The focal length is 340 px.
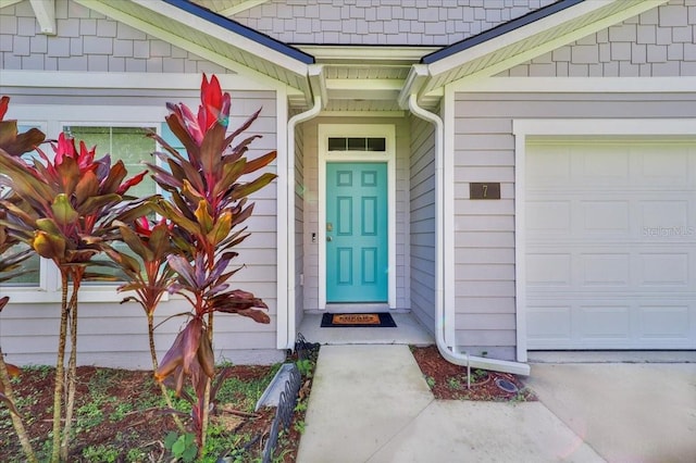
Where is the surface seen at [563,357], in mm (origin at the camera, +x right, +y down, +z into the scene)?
(2031, 1182, 3166)

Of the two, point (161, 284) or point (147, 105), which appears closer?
point (161, 284)

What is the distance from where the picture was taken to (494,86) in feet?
10.2

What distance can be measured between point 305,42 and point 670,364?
4748mm

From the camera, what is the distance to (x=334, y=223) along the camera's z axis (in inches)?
171

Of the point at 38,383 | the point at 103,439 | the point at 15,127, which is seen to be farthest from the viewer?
the point at 38,383

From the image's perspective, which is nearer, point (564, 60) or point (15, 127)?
point (15, 127)

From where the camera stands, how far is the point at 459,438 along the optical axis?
1.98m

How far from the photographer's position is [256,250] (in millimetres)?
3080

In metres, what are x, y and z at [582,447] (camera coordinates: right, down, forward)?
(1.35, 1.25, 1.94)

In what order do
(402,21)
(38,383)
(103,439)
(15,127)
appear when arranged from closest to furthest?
(15,127)
(103,439)
(38,383)
(402,21)

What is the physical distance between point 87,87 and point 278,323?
2.68 metres

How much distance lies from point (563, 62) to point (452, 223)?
1783 mm

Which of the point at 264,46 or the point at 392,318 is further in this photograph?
the point at 392,318

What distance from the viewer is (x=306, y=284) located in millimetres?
4270

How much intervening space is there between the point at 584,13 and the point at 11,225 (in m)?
4.13

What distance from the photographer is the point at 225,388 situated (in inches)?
99.6

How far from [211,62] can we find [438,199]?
2411 millimetres

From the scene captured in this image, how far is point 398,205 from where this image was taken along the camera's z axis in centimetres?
434

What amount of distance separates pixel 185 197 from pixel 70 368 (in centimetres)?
113

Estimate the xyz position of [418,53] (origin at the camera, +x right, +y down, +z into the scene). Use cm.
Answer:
(66, -167, 316)

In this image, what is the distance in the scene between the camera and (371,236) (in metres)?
4.37

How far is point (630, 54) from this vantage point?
3.06m
